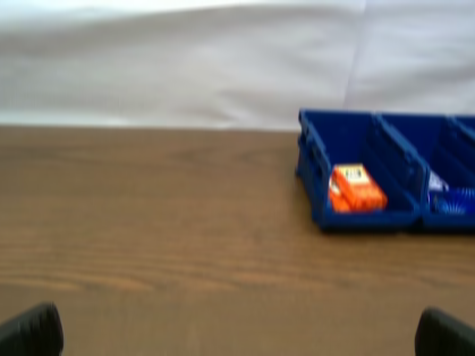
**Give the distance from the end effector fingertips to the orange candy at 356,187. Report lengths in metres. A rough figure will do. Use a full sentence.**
The gap between the jaw tips and the orange candy at 356,187 is about 0.32 metres.

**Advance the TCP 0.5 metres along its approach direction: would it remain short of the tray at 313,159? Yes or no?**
no

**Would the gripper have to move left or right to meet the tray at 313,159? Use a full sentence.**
To reach the tray at 313,159, the hand has to go right.

